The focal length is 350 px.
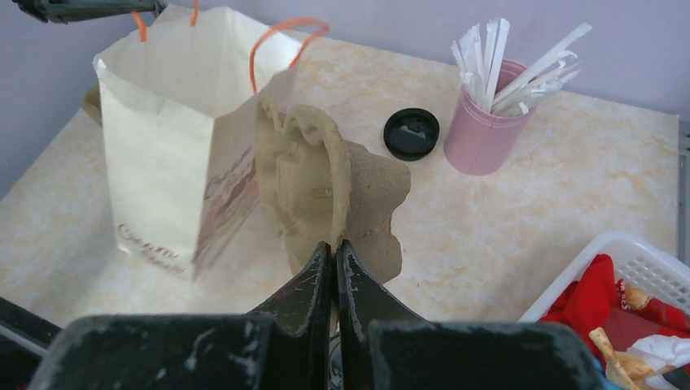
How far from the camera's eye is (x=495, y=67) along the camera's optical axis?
0.490 meters

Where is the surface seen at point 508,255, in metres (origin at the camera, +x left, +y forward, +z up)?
(-0.249, 0.535, -0.089)

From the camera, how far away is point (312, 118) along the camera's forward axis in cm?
15.3

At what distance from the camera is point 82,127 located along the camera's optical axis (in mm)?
711

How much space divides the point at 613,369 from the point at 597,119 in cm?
45.6

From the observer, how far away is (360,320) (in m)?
0.070

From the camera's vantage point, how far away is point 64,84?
0.742m

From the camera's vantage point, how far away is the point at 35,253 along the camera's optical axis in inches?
23.54

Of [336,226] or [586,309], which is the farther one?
[586,309]

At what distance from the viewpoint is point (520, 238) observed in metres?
0.544

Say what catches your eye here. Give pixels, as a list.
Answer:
- pulp cup carrier [325,195]

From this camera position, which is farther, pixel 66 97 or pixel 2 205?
pixel 66 97

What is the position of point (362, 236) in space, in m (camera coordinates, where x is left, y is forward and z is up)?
(-0.008, 0.167, -0.018)

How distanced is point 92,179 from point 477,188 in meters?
0.698

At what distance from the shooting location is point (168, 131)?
327 millimetres

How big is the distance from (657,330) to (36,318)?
84.5cm

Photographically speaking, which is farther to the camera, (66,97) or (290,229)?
(66,97)

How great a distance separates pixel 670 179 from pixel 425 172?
39.4 cm
